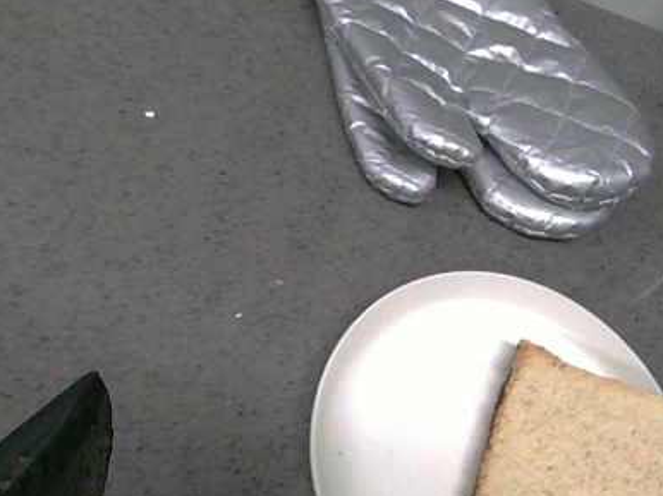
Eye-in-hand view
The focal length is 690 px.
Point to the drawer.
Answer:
I'd need a view that shows the drawer, and this one doesn't.
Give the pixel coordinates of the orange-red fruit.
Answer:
There isn't an orange-red fruit in this view.
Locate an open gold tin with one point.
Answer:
The camera can't see the open gold tin from here.
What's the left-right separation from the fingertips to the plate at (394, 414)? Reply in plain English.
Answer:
Looks like 0.9 inches right.
